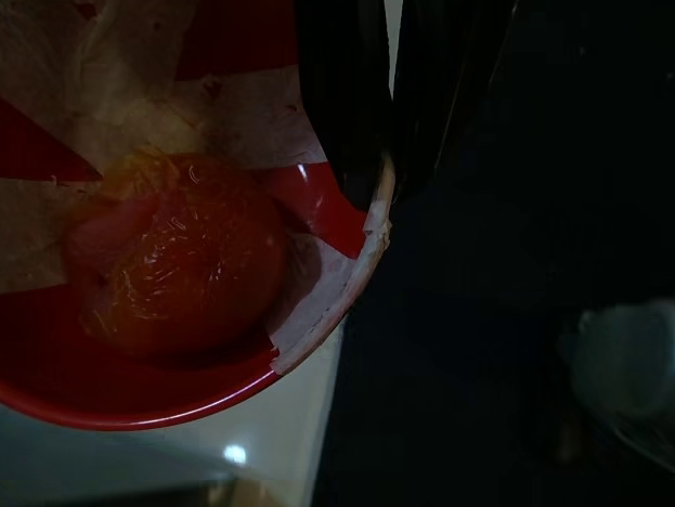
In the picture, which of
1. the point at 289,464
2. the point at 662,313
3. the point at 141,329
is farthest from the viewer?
the point at 289,464

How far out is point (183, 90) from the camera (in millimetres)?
148

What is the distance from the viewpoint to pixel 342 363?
622mm

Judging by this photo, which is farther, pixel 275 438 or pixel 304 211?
pixel 275 438

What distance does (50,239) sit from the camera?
0.435ft

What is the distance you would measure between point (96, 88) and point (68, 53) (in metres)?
0.012

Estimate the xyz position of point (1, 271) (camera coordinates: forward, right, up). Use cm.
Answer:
(12.0, -9.5, -0.5)

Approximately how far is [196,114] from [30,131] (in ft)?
0.166

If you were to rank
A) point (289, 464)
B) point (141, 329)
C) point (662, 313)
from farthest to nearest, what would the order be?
point (289, 464), point (662, 313), point (141, 329)

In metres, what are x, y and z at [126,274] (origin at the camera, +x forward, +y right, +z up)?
(0.117, -0.058, -0.006)

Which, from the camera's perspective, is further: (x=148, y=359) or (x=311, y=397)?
(x=311, y=397)

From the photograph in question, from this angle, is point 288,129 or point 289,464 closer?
point 288,129

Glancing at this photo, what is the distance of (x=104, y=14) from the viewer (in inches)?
5.19

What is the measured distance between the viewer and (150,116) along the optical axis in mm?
148

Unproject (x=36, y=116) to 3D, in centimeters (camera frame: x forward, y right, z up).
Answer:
(13.4, -9.4, 4.3)

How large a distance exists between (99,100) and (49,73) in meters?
0.015

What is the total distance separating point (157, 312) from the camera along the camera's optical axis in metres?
0.113

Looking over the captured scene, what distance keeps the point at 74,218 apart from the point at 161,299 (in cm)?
4.8

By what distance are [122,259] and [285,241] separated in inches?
1.82

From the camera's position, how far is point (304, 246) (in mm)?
136

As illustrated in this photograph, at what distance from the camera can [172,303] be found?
0.113m

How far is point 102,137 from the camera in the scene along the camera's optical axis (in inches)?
5.69

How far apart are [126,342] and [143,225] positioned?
33 millimetres
